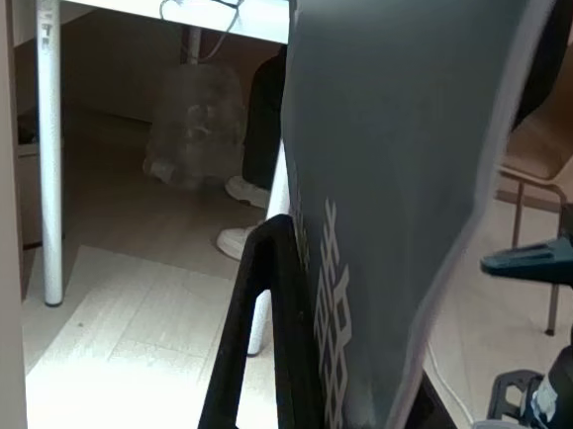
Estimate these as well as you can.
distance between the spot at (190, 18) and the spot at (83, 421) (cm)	76.2
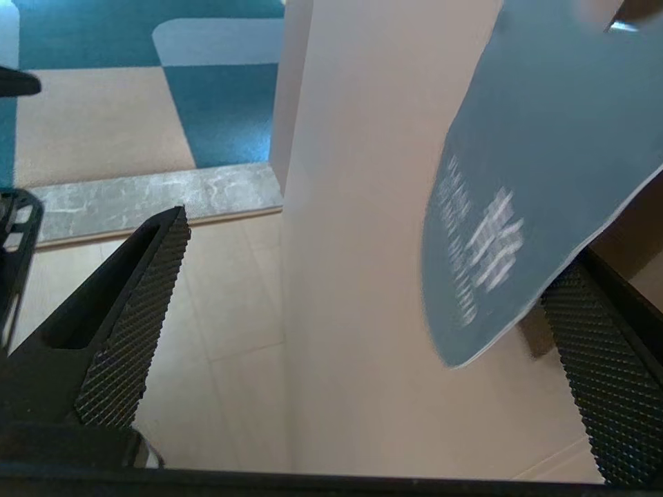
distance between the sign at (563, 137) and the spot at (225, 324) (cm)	111.5
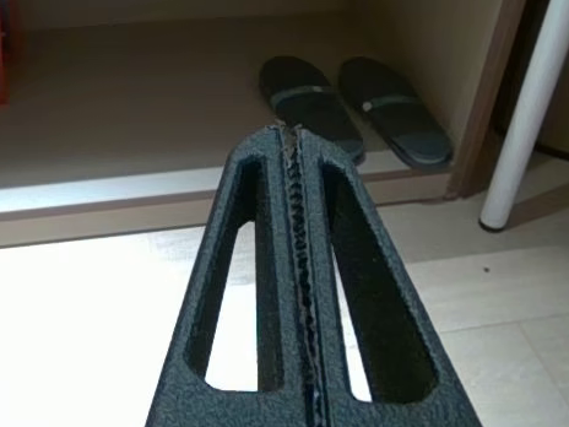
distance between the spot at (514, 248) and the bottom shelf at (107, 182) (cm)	61.8
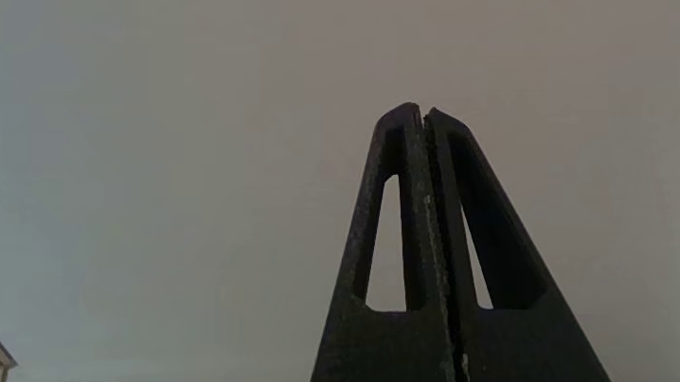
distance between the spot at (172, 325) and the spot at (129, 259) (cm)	13.1
